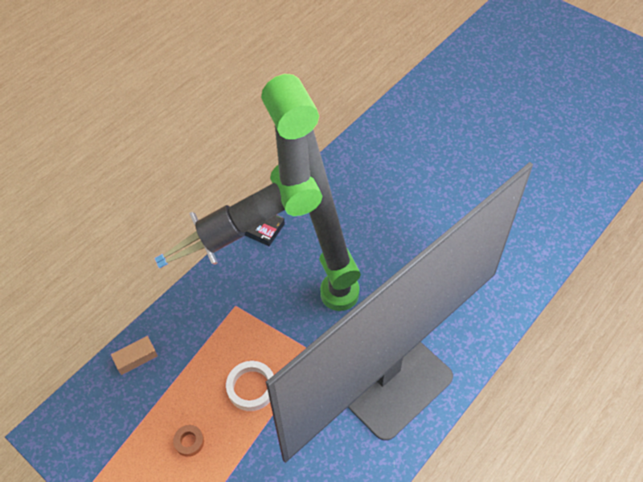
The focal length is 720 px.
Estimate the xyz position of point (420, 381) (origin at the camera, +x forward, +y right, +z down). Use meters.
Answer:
(1.516, 0.210, 0.299)

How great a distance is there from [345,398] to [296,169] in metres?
0.451

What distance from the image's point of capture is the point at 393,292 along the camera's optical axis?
114.3cm

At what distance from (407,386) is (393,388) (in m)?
0.031

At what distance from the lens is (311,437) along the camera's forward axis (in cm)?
133.5

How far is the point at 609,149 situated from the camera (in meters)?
1.876

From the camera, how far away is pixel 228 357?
1.564 meters

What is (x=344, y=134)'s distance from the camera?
192.6 cm

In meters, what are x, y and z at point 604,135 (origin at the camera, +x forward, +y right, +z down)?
(1.905, 0.752, -0.281)

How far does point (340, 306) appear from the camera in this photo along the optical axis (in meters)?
1.603

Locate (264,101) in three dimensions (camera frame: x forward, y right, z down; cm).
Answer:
(110.2, -8.8, -21.5)

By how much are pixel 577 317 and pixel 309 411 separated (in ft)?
5.516

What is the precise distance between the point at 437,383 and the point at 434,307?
232mm

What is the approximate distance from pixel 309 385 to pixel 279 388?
95 millimetres

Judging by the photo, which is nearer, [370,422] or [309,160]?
[309,160]

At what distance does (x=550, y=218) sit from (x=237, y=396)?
2.863 feet

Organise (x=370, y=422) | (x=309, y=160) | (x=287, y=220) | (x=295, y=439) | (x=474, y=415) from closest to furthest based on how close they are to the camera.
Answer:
1. (x=309, y=160)
2. (x=295, y=439)
3. (x=370, y=422)
4. (x=287, y=220)
5. (x=474, y=415)

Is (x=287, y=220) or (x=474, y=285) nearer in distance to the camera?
(x=474, y=285)

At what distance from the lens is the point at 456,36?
7.007ft

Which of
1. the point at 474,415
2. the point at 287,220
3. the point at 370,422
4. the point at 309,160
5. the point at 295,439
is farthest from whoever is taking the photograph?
the point at 474,415

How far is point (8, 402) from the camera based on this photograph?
247.6 cm

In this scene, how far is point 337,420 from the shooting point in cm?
148.3

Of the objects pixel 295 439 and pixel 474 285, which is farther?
pixel 474 285
